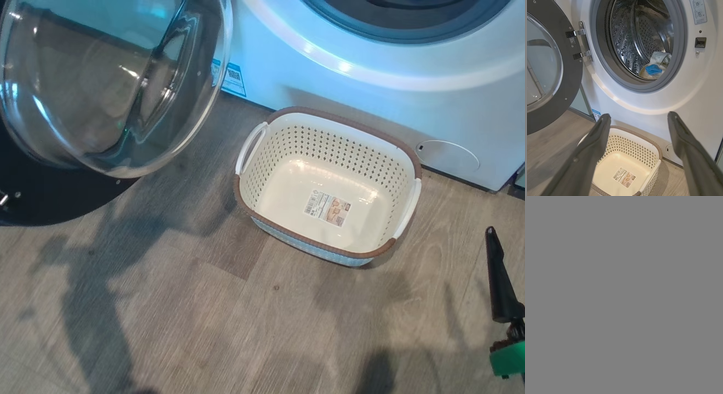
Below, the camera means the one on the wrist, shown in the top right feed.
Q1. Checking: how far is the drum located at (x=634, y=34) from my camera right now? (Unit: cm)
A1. Somewhere near 69.2 centimeters.

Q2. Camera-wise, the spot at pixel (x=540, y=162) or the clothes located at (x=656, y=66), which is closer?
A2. The clothes located at (x=656, y=66).

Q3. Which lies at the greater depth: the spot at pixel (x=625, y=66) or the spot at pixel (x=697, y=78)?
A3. The spot at pixel (x=625, y=66), by depth.

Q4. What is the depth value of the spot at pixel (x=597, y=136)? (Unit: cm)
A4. Depth: 8.4 centimeters.

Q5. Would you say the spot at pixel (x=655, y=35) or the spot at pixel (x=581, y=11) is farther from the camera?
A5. The spot at pixel (x=655, y=35) is the farther one.

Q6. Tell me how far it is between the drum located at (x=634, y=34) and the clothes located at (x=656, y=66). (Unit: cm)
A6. It's about 24.3 centimeters.

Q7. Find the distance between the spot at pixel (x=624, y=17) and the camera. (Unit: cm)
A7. It's about 62.7 centimeters away.

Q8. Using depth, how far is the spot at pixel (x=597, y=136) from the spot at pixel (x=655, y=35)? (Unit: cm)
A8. 68.2 centimeters

